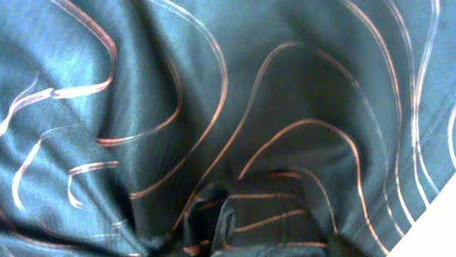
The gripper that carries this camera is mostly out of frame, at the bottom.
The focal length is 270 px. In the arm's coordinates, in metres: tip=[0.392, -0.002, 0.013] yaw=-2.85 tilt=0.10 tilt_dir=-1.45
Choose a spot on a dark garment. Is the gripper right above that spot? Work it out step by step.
Dark garment: pixel (230, 132)
Spot straight below the gripper: (257, 246)
Offset right in the picture ≈ -0.010 m
Offset up in the picture ≈ 0.037 m
Picture right, in the arm's axes = (cos(yaw), sin(yaw)) = (cos(-2.85), sin(-2.85)) = (-0.958, -0.287)
Picture up, in the arm's axes = (-sin(yaw), cos(yaw)) = (0.287, -0.958)
Move = offset right · picture right + offset up · picture up = -0.010 · (-0.958, -0.287) + 0.037 · (0.287, -0.958) = (0.020, -0.033) m
New position = tip + move = (0.392, -0.002) + (0.020, -0.033) = (0.412, -0.035) m
Distance to move = √(0.020² + (-0.033)²) = 0.039 m
Lined up (within 0.02 m)? 0.039 ≥ 0.02, so no
